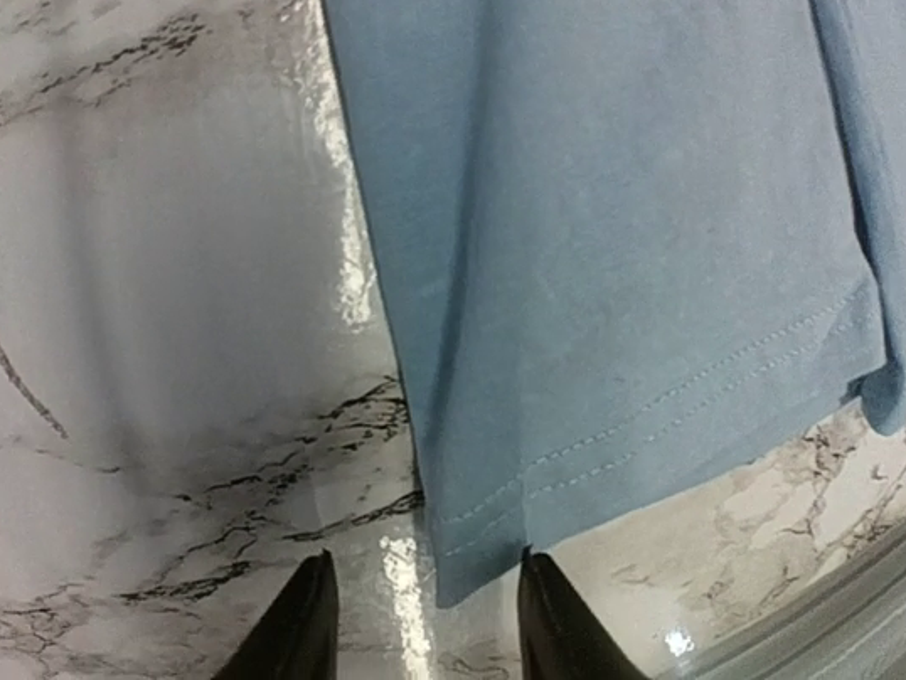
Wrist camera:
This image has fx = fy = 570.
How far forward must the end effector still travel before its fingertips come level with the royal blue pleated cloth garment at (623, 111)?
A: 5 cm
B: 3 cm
A: 5 cm
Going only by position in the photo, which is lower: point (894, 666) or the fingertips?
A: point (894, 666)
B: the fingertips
A: point (894, 666)
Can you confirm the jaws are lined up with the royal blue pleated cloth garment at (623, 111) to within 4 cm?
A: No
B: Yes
A: No
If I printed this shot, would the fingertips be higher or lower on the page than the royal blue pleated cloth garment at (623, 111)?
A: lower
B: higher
A: lower
